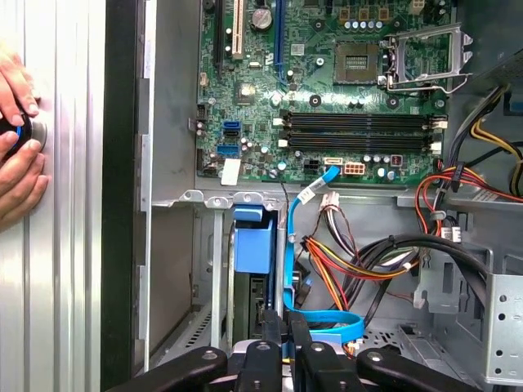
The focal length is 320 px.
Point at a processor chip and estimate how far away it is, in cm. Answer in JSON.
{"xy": [356, 59], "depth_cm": 32.2}
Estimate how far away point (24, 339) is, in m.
0.396
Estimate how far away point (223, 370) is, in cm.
10.1
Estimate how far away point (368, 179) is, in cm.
32.6
